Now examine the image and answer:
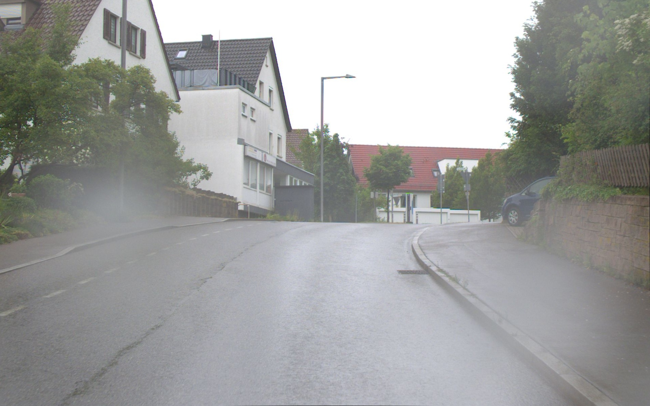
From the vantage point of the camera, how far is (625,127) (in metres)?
18.7

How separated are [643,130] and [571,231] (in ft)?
13.7

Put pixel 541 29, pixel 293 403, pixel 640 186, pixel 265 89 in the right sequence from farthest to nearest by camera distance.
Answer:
1. pixel 265 89
2. pixel 541 29
3. pixel 640 186
4. pixel 293 403

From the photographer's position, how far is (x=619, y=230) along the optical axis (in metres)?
17.3

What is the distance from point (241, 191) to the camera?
59440 millimetres

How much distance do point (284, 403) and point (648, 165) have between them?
9.27m

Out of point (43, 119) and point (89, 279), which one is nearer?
point (89, 279)

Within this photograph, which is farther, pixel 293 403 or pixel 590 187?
pixel 590 187

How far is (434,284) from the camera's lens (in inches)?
708

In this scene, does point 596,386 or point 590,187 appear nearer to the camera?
point 596,386

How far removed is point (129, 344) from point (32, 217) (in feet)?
54.0

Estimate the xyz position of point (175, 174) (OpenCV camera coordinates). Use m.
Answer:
(-5.22, -0.88, 41.13)

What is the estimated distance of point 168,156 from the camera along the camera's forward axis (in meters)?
41.4

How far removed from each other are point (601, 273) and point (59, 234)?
1361cm

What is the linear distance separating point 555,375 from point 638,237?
24.8 feet

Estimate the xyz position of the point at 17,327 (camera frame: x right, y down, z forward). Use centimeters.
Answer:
(-315, 132, 1194)

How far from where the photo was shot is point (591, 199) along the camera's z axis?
19.1m

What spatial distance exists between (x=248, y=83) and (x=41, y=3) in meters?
19.2

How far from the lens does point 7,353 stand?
1005 cm

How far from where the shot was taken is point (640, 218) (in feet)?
52.7

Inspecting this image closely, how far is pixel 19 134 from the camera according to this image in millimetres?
31758

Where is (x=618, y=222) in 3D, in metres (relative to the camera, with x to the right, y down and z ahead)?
(4.45, 0.35, 17.47)

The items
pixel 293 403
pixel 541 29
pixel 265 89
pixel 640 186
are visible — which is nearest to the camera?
pixel 293 403
